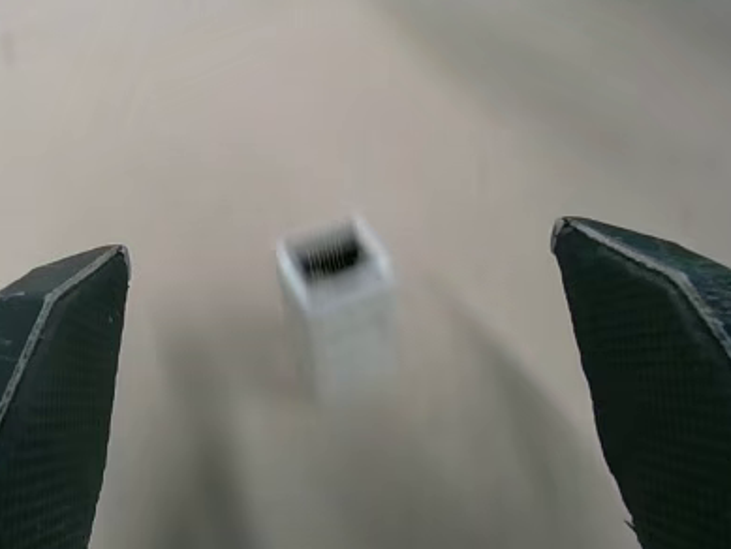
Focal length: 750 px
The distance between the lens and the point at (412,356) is 15.4 cm.
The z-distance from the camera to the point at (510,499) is 12.9 cm.
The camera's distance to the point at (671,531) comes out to 7.9 cm.
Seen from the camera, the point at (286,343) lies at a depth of 15.6 cm.
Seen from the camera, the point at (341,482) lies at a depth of 13.4 cm.
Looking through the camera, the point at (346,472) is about 13.6 cm away.
